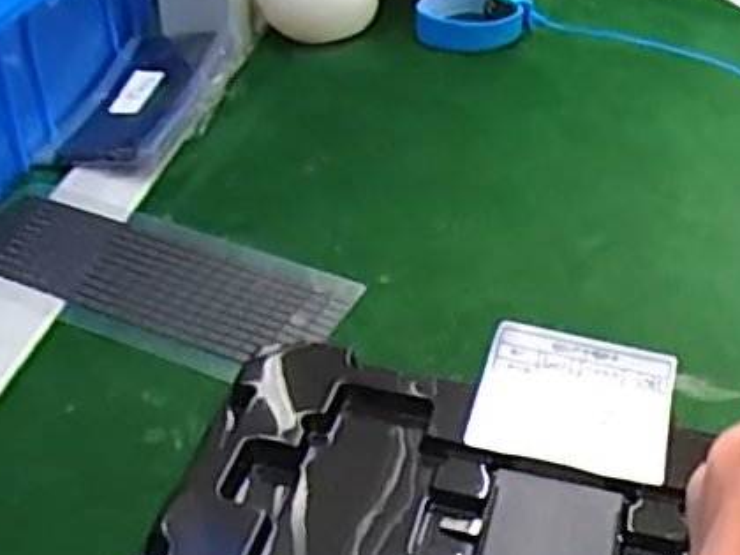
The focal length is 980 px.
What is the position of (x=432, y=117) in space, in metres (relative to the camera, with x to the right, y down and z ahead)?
(0.032, -0.082, 0.504)

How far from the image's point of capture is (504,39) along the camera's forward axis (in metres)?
0.56

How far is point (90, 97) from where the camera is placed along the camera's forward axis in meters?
0.52

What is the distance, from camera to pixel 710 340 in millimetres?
373

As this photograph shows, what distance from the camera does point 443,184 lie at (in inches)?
18.02

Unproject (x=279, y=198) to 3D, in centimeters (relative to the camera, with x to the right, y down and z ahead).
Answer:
(-4.0, -3.5, 44.0)

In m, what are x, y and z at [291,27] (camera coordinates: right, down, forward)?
(-0.047, -0.150, 0.595)

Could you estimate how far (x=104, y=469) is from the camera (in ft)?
1.07

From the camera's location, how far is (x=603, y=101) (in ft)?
1.67

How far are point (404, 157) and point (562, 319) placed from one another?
130mm

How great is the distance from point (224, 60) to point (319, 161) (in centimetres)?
9.1

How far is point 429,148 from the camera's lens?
0.48 m

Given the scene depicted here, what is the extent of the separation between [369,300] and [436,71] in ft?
0.66

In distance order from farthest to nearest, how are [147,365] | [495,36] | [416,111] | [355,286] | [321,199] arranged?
[495,36]
[416,111]
[321,199]
[355,286]
[147,365]

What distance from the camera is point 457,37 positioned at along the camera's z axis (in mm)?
556

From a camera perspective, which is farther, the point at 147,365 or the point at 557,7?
the point at 557,7

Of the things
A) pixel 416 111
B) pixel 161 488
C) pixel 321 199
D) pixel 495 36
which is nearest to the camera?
pixel 161 488

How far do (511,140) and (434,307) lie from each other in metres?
0.13

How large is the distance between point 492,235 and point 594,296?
55 millimetres

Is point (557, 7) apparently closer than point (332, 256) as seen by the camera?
No

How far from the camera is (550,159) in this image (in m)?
0.47

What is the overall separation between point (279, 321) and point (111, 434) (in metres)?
0.08

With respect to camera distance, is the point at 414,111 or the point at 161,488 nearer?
the point at 161,488
